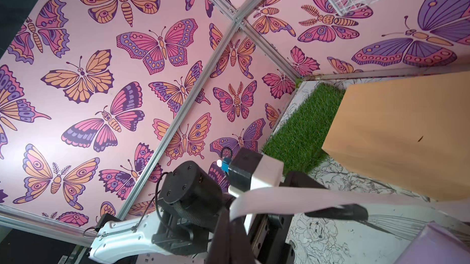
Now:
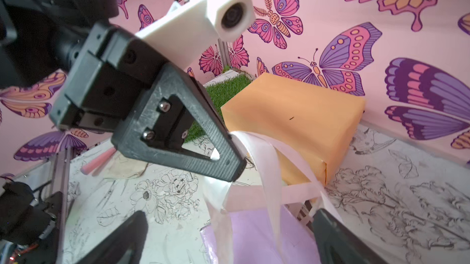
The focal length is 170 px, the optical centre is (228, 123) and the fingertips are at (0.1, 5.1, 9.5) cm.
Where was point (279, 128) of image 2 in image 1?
[410, 151]
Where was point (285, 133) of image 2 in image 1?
[421, 155]
